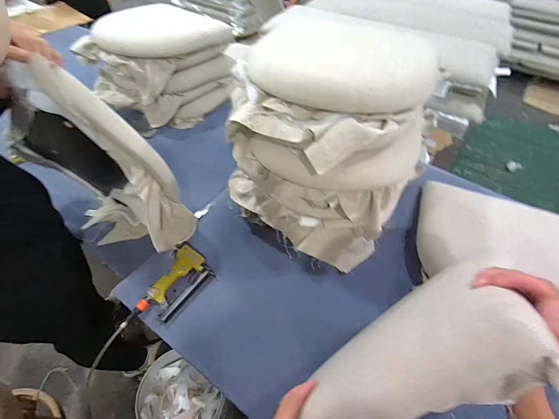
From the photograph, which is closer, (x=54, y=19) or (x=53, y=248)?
(x=53, y=248)

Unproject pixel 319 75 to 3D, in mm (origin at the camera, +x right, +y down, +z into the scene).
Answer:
(77, -257, 553)

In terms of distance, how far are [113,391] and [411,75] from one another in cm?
164.5

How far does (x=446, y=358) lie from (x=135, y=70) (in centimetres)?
122.5

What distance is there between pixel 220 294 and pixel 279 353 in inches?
9.04

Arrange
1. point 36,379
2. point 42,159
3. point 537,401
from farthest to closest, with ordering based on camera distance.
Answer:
1. point 36,379
2. point 42,159
3. point 537,401

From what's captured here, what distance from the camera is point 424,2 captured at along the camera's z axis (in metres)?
1.78

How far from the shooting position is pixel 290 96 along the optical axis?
1.923 feet

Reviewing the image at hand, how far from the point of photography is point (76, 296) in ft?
3.30

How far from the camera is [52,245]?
919 mm

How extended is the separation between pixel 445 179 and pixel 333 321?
0.73 metres

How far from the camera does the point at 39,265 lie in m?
0.89

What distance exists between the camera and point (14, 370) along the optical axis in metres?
1.47

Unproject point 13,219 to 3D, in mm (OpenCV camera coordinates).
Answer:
(-729, 27, 792)

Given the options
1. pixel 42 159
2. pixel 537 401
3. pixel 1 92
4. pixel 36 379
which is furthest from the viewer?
pixel 36 379

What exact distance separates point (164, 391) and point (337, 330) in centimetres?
76.5

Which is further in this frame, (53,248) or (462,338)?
(53,248)

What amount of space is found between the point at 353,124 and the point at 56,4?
252.3cm

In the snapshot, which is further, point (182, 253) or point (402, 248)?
point (402, 248)

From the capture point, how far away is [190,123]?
1.31 m

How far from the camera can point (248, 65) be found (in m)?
0.69

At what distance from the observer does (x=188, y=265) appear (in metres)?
0.83

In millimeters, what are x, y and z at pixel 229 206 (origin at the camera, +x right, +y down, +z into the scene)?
(-173, -11, 999)
